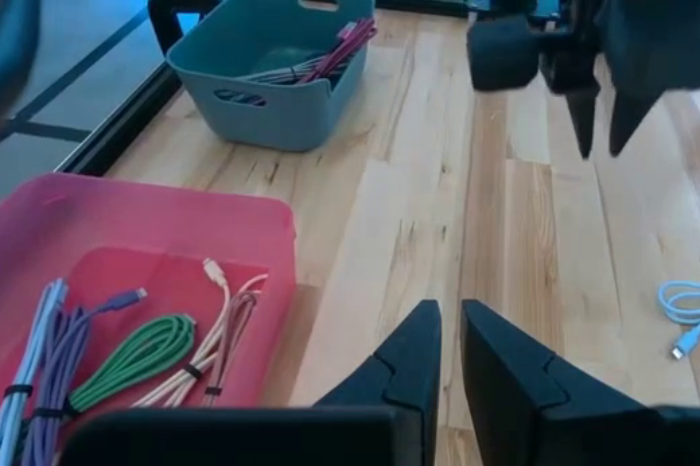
How far is the pink tray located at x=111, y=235 displaced sideways from the gripper fingers (cm)? No need to be exact. Format: JSON Use signs: + is right.
Answer: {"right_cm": -24}
Ignoring left-right and up-down, how far ahead of the fingers along the approach axis is the pink tray (cm)? No need to be exact. Format: JSON
Answer: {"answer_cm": 21}
